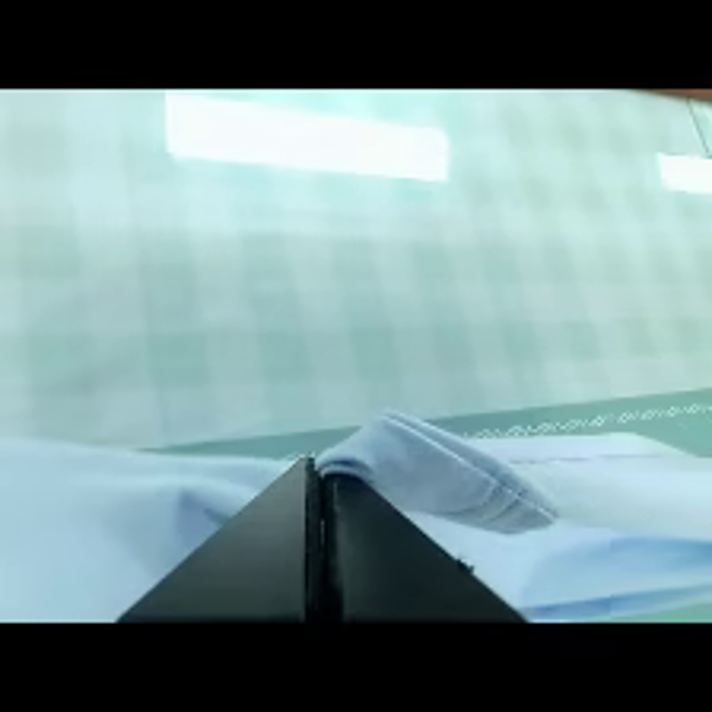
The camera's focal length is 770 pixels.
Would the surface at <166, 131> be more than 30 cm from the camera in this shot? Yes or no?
Yes

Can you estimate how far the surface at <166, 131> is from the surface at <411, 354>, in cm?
25.8 cm

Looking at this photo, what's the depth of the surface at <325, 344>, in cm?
58.0 cm

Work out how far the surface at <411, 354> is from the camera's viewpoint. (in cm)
61.7 cm

